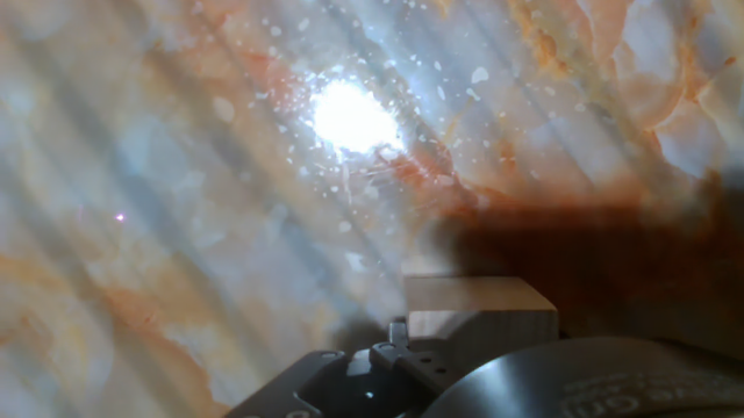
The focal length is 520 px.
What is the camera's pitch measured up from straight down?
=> Approximately 6 degrees
